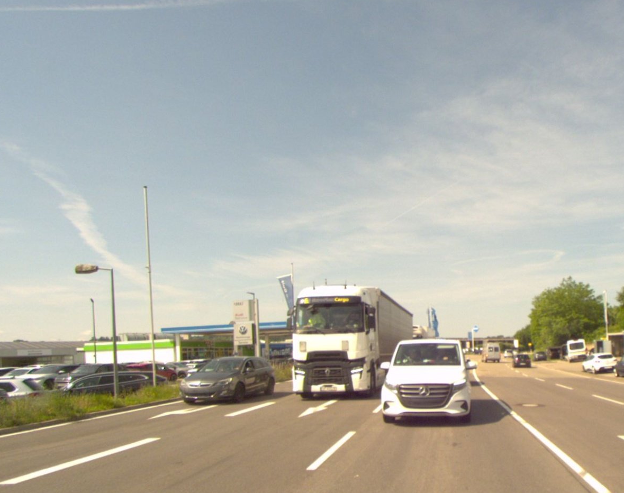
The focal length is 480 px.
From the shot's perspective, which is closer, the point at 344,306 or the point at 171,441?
the point at 171,441

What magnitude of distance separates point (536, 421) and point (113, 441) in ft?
28.5

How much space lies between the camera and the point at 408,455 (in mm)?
7082

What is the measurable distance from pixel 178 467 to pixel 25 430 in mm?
5878

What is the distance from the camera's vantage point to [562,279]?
224 feet

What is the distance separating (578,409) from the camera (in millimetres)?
10976

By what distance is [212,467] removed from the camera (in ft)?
23.8

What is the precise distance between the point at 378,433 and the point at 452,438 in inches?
72.3

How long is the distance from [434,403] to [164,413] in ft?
28.5

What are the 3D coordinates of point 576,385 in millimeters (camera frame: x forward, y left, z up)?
(18365, -11414, -5779)

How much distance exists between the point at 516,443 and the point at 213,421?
7796 millimetres

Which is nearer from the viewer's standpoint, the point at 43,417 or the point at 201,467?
the point at 201,467

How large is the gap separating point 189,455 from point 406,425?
15.1 feet

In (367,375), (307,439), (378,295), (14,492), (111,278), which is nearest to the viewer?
(14,492)

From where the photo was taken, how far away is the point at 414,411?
870cm

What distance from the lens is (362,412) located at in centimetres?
1287

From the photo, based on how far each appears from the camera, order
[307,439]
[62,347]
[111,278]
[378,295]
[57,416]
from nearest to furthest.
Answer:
[307,439] < [57,416] < [111,278] < [378,295] < [62,347]

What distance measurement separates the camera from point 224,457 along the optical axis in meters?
8.02

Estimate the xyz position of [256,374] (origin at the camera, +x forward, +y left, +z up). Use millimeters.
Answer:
(16957, 1790, -4363)

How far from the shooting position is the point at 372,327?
15.7 meters

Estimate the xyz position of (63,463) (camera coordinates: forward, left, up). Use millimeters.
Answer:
(8535, 3897, -3542)

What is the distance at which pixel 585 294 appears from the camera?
64833 mm

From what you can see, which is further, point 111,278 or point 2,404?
point 111,278
